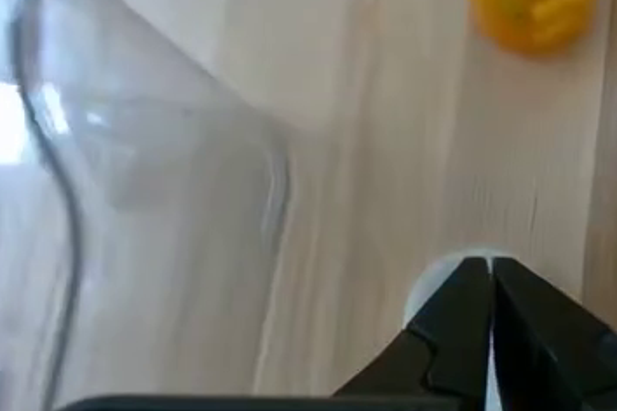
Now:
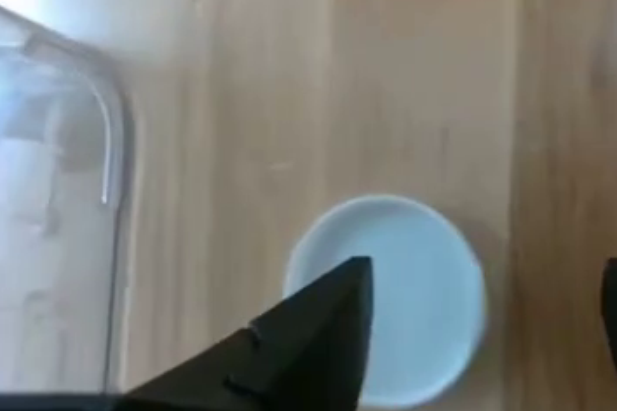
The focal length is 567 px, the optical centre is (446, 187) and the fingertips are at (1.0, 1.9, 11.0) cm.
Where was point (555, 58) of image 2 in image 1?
out of view
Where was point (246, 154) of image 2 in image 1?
[377, 210]
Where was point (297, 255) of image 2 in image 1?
[413, 292]
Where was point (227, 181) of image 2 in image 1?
[361, 230]
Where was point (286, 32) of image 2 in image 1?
[418, 120]
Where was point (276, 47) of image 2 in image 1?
[408, 131]
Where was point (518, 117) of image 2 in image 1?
[593, 200]
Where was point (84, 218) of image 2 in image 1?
[240, 249]
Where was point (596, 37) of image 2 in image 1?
out of view
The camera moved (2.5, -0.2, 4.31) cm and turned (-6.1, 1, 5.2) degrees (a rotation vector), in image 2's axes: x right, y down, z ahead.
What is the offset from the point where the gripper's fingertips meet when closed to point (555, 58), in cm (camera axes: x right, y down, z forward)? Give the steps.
Same point in image 1: out of view, so can't triangulate
Depth ≈ 13.1 cm
Right of the camera = (x − centre x) × depth / focal length = (555 − 446) × 13.1 / 567 = 2.5 cm
Down from the camera = (y − centre y) × depth / focal length = (58 − 187) × 13.1 / 567 = -3.0 cm
Offset = (right, down, depth) − fingertips = (2.5, -3.0, 13.1) − (1.0, 1.9, 11.0) = (1.5, -4.9, 2.1) cm
Would closing now pinch that exact spot? no
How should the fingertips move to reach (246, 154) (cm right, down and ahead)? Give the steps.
Same point in image 1: (377, 210)
Lens distortion: small
Corrected for the turn = (377, 210) rotated by (6.1, -1, -5.2) degrees = (367, 156)
Parallax in x = 367 − 246 = 121 px
Pixels from centre = 367 − 446 = -79 px
Depth = (focal length × move right − pixels from centre × move ahead) / parallax = (567 × 2.5 − (-79) × 4.31) / 121 = (1417.5 − (-340.49)) / 121 = 1757.99 / 121 = 14.5 cm
Right of the camera = (x − centre x) × depth / focal length = (246 − 446) × 14.5 / 567 = -5.1 cm
Down from the camera = (y − centre y) × depth / focal length = (154 − 187) × 14.5 / 567 = -0.8 cm
Offset = (right, down, depth) − fingertips = (-5.1, -0.8, 14.5) − (1.0, 1.9, 11.0) = (-6.1, -2.7, 3.5) cm
Would closing now pinch that exact spot? no
